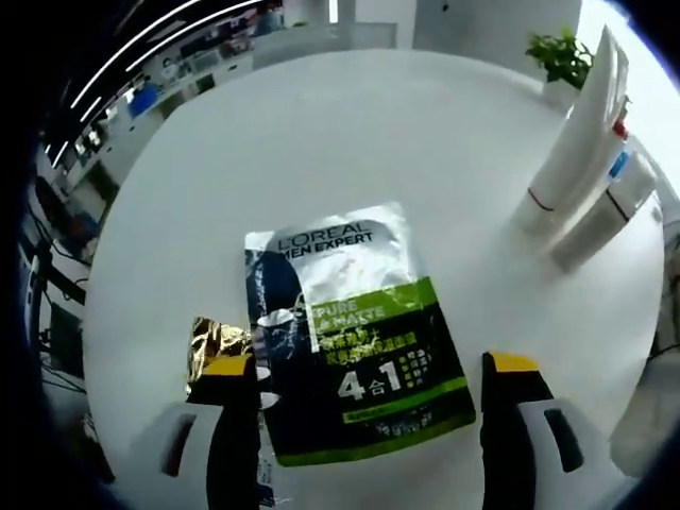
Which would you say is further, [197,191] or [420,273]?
[197,191]

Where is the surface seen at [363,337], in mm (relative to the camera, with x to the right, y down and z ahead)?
(1, 43, 123)

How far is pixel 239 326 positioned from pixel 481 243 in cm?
18.1

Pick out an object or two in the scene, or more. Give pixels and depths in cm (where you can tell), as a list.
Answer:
- upright bottles (584, 159)
- white round table (319, 138): 22.1 cm
- small gold sachet (216, 342): 12.1 cm

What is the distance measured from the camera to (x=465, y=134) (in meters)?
0.230

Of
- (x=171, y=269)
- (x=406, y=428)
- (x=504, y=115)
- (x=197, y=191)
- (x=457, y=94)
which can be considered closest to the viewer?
(x=406, y=428)

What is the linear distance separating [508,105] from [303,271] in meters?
0.523

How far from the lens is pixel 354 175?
0.188 metres

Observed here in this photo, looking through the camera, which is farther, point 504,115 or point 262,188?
point 504,115

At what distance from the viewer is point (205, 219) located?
0.566 ft

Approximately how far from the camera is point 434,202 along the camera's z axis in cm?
17.2

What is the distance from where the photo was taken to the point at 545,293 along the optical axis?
0.429ft

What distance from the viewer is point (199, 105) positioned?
1.300 feet

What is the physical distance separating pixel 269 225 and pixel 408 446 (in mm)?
179

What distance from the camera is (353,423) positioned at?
0.325 ft

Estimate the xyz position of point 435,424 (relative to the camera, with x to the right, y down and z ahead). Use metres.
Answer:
(0.041, 0.090, 0.096)

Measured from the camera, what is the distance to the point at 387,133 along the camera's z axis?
224 millimetres

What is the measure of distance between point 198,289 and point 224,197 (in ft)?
0.317
